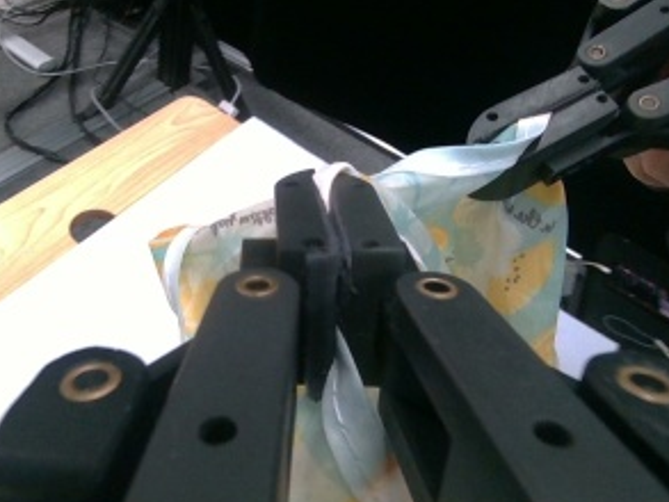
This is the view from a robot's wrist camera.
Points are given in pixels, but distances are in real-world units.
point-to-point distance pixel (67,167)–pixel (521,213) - 500 mm
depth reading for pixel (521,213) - 156 mm
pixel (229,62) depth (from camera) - 1665 mm
